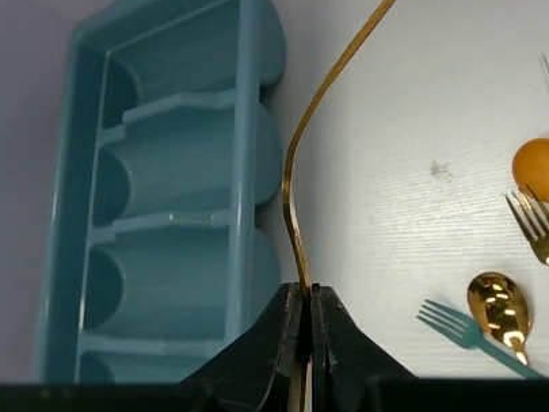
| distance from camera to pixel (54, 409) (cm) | 3 |
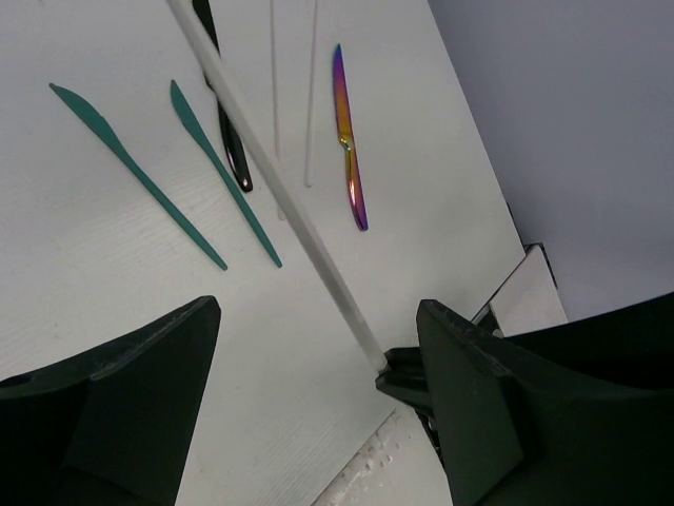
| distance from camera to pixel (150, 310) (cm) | 32 |
